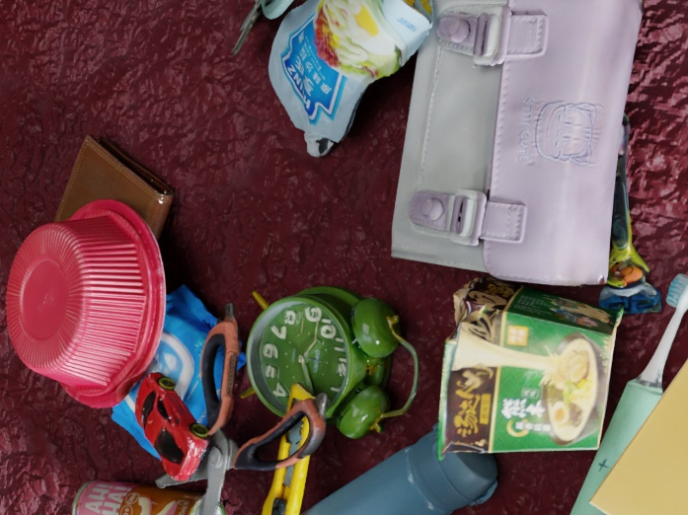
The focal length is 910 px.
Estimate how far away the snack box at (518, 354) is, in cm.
62.2
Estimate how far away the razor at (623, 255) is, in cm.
62.6
